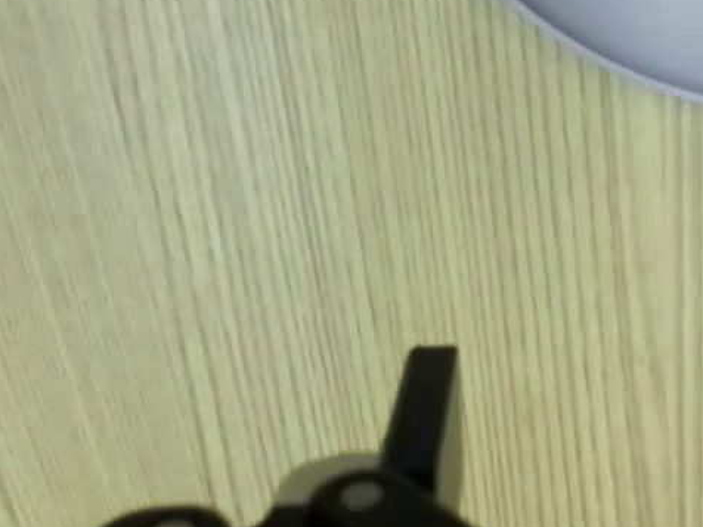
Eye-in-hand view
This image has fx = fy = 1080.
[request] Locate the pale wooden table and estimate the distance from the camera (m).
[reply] (657, 304), 0.350 m
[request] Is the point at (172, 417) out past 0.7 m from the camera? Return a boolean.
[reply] False
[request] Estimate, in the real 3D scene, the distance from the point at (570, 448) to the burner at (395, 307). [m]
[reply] I can't tell, because I don't see any burner.
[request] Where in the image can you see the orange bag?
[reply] The camera can't see the orange bag from here.
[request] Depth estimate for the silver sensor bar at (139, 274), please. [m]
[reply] I can't see the silver sensor bar here.
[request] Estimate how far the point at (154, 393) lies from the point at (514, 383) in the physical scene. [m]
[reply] 0.130 m
